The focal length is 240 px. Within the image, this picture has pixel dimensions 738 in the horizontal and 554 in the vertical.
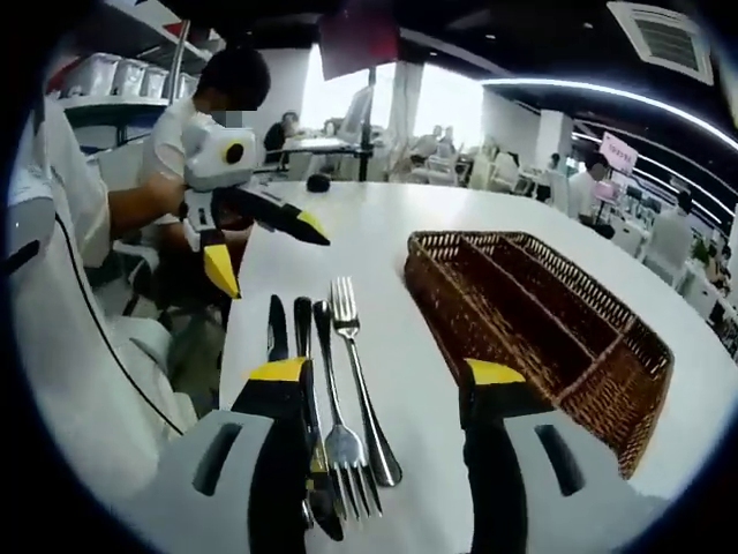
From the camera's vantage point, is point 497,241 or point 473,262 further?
point 497,241

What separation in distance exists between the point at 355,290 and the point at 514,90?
5331mm

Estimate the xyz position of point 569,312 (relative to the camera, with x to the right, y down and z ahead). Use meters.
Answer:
(0.238, 0.070, 0.237)

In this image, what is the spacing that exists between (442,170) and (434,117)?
4.647ft

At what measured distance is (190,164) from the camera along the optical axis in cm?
17.9

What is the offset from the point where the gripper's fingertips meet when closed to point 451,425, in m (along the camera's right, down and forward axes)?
(0.040, 0.068, 0.015)

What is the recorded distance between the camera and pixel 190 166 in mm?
180

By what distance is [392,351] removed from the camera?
0.205 metres

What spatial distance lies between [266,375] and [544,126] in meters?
5.652

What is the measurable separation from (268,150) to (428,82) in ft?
9.038

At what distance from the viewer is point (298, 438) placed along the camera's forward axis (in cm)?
6.4

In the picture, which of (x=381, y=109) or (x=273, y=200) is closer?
(x=273, y=200)

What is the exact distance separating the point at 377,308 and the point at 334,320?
4.8 centimetres

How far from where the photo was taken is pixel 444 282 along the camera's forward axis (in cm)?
22.9

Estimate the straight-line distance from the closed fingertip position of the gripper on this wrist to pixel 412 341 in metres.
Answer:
0.095

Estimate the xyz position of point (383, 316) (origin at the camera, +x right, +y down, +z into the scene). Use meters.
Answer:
(0.002, 0.060, 0.244)

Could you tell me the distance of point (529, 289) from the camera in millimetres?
302

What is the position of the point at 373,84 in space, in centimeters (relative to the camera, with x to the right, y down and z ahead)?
(-3.2, -65.5, 76.3)

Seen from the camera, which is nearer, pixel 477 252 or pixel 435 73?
pixel 477 252

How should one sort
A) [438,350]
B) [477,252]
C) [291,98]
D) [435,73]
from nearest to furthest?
[438,350] → [477,252] → [291,98] → [435,73]

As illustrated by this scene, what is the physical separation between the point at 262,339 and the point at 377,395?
113mm

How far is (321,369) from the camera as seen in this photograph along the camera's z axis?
0.178m

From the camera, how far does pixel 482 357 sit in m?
0.173

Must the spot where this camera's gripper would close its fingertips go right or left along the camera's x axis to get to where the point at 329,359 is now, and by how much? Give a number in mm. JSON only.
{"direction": "left", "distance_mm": 55}

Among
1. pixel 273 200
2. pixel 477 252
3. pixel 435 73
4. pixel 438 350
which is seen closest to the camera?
pixel 438 350

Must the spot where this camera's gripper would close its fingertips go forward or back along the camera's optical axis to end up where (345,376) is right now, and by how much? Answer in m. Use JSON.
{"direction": "forward", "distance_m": 0.048}

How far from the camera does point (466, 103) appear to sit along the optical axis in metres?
3.513
